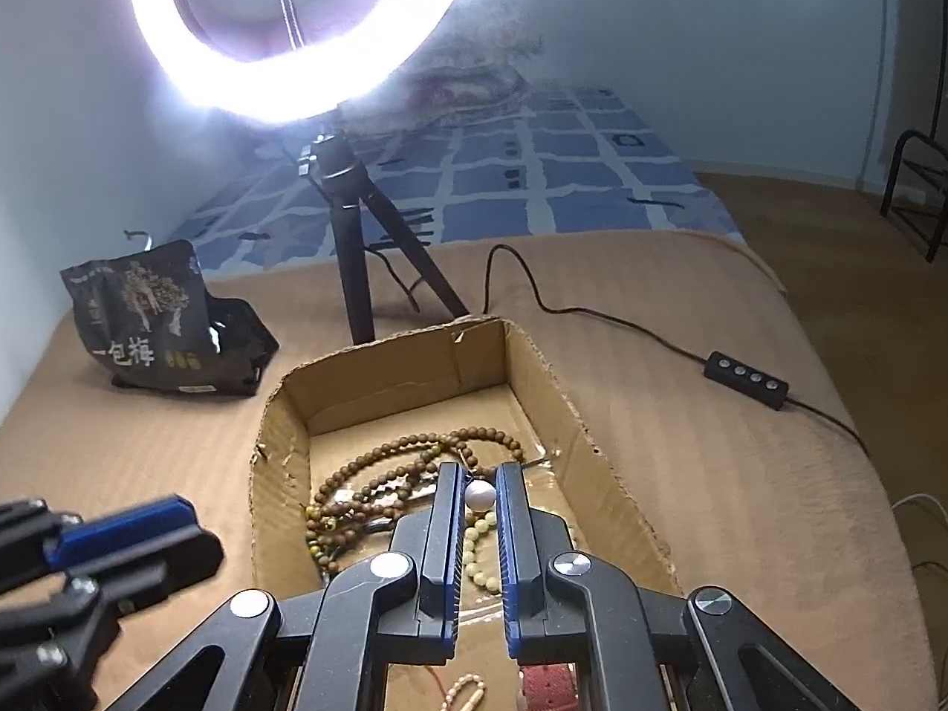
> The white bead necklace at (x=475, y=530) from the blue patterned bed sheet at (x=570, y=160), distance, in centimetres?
Somewhere around 66.5 centimetres.
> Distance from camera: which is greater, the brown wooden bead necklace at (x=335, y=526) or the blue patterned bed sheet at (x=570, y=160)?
It's the blue patterned bed sheet.
